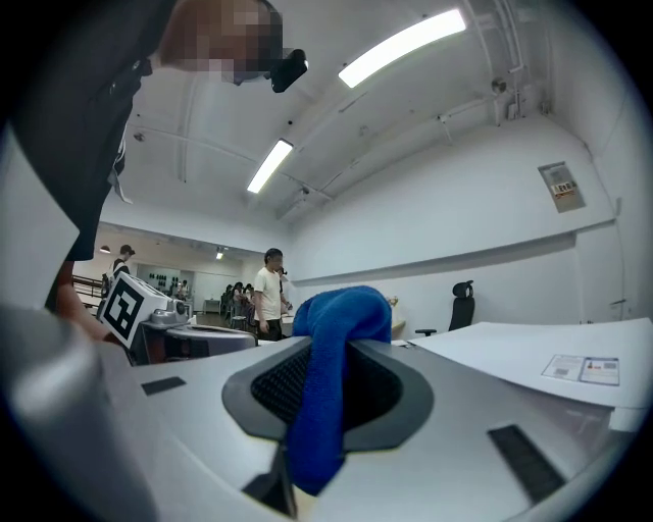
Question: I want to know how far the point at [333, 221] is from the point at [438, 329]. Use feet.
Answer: 8.1 ft

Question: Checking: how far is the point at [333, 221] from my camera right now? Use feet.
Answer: 9.7 ft

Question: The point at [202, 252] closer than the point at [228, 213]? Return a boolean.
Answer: False

